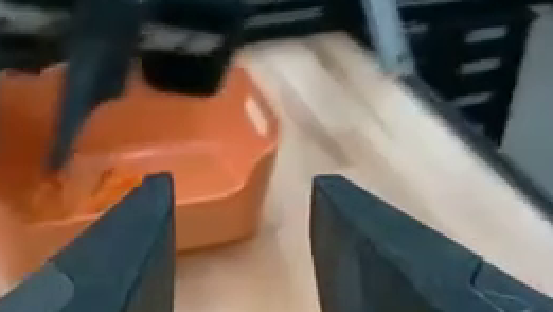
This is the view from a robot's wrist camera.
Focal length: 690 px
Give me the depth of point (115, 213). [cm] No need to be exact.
9 centimeters

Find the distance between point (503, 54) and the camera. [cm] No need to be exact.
82 centimeters

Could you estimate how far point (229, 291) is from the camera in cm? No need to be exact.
43 centimeters

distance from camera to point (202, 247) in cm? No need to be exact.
45 centimeters

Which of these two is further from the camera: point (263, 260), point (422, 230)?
point (263, 260)

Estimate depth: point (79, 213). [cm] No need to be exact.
47 centimeters

